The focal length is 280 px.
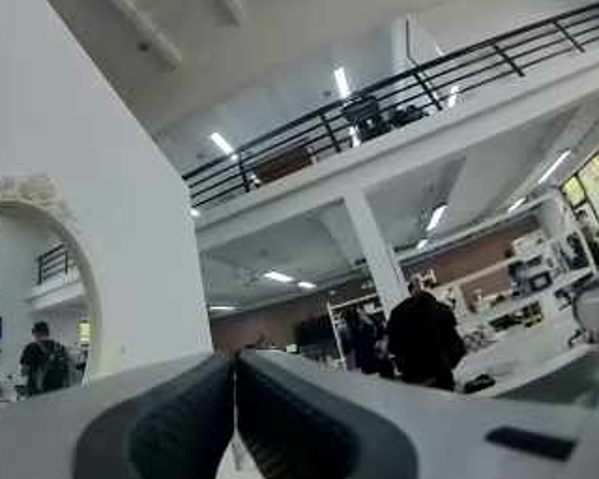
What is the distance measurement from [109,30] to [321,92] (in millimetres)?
3950

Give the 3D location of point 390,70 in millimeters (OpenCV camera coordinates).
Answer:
(1868, -3162, 4919)

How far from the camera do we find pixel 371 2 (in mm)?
3685

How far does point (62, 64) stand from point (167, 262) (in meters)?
0.94

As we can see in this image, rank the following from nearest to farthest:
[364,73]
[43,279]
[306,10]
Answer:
[43,279] → [306,10] → [364,73]

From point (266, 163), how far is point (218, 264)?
182.0 centimetres

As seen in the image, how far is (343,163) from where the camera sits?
10.265ft

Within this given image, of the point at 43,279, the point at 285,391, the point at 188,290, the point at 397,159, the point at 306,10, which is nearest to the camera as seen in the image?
the point at 285,391

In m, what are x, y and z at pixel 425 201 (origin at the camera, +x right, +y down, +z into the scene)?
(1.915, -0.546, 4.236)

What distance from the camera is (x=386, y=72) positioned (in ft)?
16.15

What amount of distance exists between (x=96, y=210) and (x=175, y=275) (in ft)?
1.52

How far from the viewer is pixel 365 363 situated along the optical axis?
303.4 cm

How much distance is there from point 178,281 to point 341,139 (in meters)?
2.80

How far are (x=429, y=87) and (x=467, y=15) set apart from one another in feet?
6.48

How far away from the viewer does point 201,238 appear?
345.5 cm

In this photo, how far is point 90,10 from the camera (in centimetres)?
266.3

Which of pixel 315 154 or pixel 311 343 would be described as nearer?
pixel 315 154

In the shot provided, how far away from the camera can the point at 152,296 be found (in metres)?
0.92

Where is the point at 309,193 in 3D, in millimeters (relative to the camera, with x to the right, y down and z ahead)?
(125, -518, 3215)

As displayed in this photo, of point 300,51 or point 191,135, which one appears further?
point 191,135

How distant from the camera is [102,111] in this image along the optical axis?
0.91 m

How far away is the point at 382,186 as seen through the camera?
3.13 meters

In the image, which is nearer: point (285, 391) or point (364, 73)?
point (285, 391)
